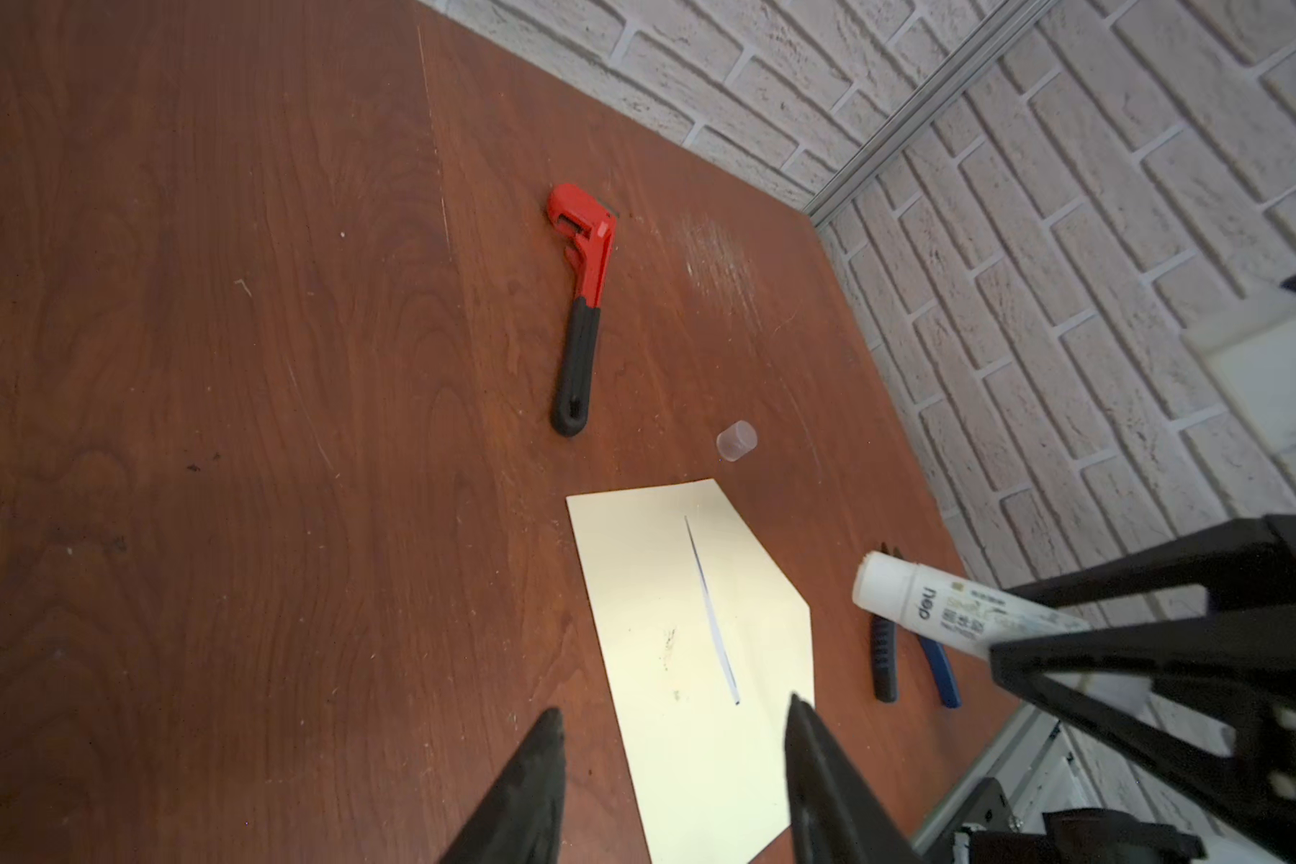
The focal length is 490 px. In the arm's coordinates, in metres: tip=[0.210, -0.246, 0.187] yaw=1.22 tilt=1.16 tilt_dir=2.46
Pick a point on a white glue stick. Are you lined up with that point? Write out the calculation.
White glue stick: at (934, 603)
Spot straight below the gripper: (430, 768)
Offset right in the image: about 0.127 m
Offset up in the image: about 0.046 m
Image right, in the arm's axes = (cos(yaw), sin(yaw)) = (cos(1.22), sin(1.22)) = (0.344, 0.939)
Image up, in the arm's axes = (-sin(yaw), cos(yaw)) = (-0.939, 0.344)
Move = offset right * image right + offset up * image up = 0.127 * (0.344, 0.939) + 0.046 * (-0.939, 0.344) = (0.000, 0.135) m
Goal = tip + move = (0.210, -0.246) + (0.000, 0.135) = (0.210, -0.111) m
Distance to move = sqrt(0.000^2 + 0.135^2) = 0.135 m
Lined up (within 0.02 m)? 0.135 >= 0.02, so no
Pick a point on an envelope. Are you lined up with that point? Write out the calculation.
Envelope: at (675, 765)
Spot straight below the gripper: (430, 768)
Offset right in the image: about 0.133 m
Offset up in the image: about 0.004 m
Image right, in the arm's axes = (cos(yaw), sin(yaw)) = (cos(1.22), sin(1.22)) = (0.344, 0.939)
Image up, in the arm's axes = (-sin(yaw), cos(yaw)) = (-0.939, 0.344)
Move = offset right * image right + offset up * image up = 0.133 * (0.344, 0.939) + 0.004 * (-0.939, 0.344) = (0.042, 0.126) m
Goal = tip + move = (0.210, -0.246) + (0.042, 0.126) = (0.252, -0.120) m
Distance to move = sqrt(0.042^2 + 0.126^2) = 0.133 m
Lined up (within 0.02 m)? 0.133 >= 0.02, so no
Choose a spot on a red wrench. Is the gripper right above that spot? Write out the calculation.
Red wrench: at (585, 300)
Spot straight below the gripper: (430, 768)
Offset right in the image: about 0.032 m
Offset up in the image: about 0.282 m
Image right, in the arm's axes = (cos(yaw), sin(yaw)) = (cos(1.22), sin(1.22)) = (0.344, 0.939)
Image up, in the arm's axes = (-sin(yaw), cos(yaw)) = (-0.939, 0.344)
Move = offset right * image right + offset up * image up = 0.032 * (0.344, 0.939) + 0.282 * (-0.939, 0.344) = (-0.254, 0.127) m
Goal = tip + move = (0.210, -0.246) + (-0.254, 0.127) = (-0.044, -0.119) m
Distance to move = sqrt((-0.254)^2 + 0.127^2) = 0.284 m
Lined up (within 0.02 m)? 0.284 >= 0.02, so no
